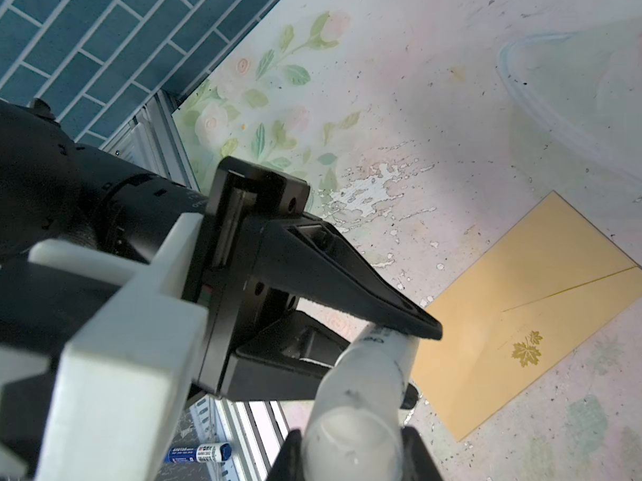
Suppose the gold maple-leaf emblem and the translucent white tube swapped positions. From the camera's view, which side of the translucent white tube would the gold maple-leaf emblem sit on, right or left?
left
If the two objects were actually the same size, which would look smaller in the image, the gold maple-leaf emblem or the translucent white tube?
the gold maple-leaf emblem
For someone standing behind the camera and facing the same way, is the gold maple-leaf emblem to their left or right of the translucent white tube?
right
Imagine walking toward the camera from a point far beyond both objects along its line of sight. Which would you reach second, the translucent white tube or the gold maple-leaf emblem?
the translucent white tube
